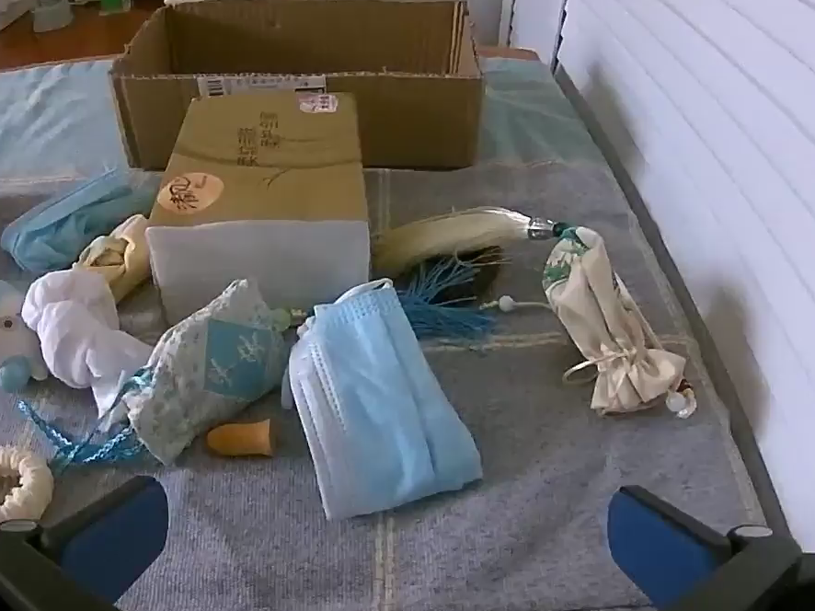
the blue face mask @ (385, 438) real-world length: 8.5 centimeters.
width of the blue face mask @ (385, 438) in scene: 5.2 centimeters.
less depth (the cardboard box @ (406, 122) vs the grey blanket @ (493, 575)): The grey blanket.
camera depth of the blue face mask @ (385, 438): 24.4 centimeters.
